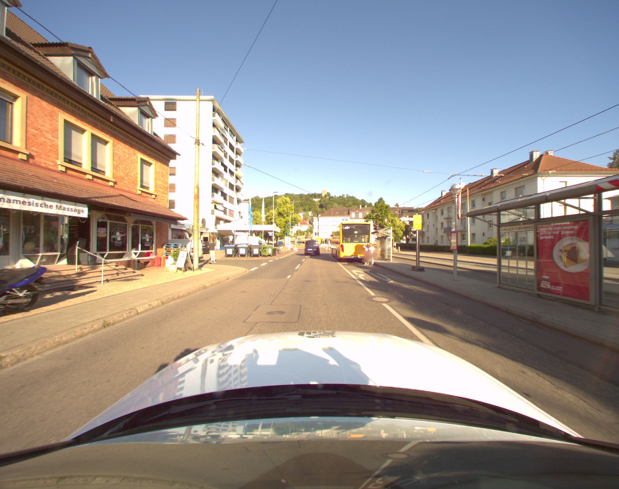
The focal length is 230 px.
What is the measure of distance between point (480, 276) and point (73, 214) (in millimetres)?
16751

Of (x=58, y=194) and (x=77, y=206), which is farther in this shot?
(x=77, y=206)

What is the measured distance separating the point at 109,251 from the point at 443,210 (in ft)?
182

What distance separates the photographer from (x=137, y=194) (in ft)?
43.2

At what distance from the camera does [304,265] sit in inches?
639

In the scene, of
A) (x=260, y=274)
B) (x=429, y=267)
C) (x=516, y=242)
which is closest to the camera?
(x=516, y=242)

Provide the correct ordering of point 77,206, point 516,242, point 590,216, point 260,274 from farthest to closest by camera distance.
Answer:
point 260,274 > point 77,206 > point 516,242 > point 590,216

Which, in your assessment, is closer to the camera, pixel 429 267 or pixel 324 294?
pixel 324 294

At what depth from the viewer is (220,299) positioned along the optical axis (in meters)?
6.77

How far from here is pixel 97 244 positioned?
10.8 metres

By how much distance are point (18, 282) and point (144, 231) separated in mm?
9795

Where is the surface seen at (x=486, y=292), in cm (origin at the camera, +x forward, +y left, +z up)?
(672, -502, -142)

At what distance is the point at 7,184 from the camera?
6378 mm

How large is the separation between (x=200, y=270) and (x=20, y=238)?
6.39m

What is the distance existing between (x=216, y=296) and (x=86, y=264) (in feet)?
20.9

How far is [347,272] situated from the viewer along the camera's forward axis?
12.4 m

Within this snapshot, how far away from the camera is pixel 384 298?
6556mm

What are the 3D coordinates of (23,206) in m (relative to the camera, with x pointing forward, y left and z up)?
(6.91, 8.67, 1.08)

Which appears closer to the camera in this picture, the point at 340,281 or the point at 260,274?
the point at 340,281

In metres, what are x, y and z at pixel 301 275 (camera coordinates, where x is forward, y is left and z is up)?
(11.67, 0.64, -1.61)

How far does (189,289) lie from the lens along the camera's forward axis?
304 inches

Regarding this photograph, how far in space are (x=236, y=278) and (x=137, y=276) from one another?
4.21 m

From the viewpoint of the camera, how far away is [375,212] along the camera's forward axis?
57917mm
